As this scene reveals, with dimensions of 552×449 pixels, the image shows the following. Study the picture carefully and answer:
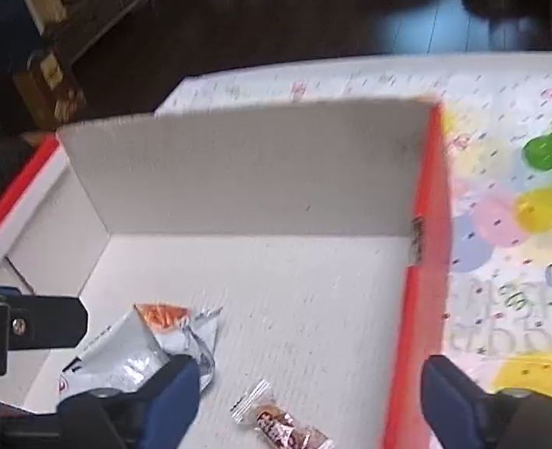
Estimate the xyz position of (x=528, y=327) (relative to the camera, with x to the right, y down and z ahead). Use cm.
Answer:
(14.6, 6.0, 31.3)

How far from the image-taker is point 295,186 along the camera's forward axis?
386mm

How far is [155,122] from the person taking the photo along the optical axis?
0.384 m

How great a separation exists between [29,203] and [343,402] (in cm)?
24.8

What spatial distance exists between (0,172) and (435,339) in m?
0.526

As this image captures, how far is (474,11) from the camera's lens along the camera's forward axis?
2185 millimetres

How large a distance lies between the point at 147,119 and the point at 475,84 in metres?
0.299

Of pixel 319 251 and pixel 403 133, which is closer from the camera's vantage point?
pixel 403 133

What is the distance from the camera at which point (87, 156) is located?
420mm

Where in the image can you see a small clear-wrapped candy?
[283,431]

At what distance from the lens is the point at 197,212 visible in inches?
16.91

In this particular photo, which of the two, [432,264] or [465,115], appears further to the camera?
[465,115]

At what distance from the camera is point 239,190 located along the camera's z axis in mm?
403

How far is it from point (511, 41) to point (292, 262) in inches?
74.17

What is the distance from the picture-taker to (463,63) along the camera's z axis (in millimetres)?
532

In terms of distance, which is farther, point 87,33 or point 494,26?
point 87,33

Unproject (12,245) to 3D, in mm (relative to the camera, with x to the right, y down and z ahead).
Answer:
(-179, 14, 368)

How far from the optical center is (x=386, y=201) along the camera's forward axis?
0.371 m

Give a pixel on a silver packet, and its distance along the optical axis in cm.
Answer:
(137, 354), 32.8 cm
